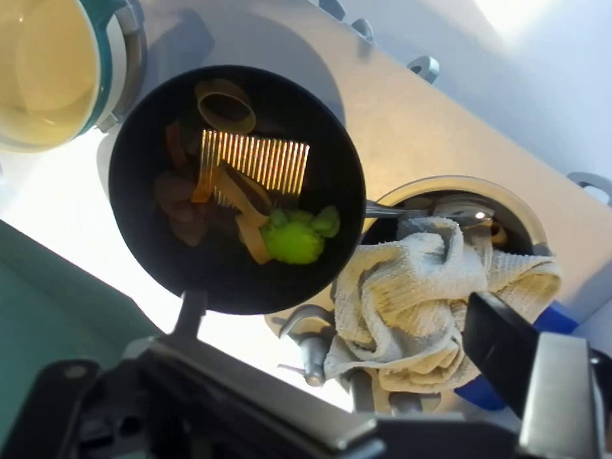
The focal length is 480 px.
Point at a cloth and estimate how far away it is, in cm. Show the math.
Position in the image: (407, 281)
Endpoints: (424, 392), (459, 228)
Size in the image = √((459 − 424)² + (392 − 228)²) = 168 px
True size ≈ 13.8 cm
Distance = focal length × true size / size in the image = 480 × 13.8 / 168 = 39.4 cm
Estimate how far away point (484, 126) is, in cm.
36.2
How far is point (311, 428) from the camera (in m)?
0.078
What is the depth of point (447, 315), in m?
0.375
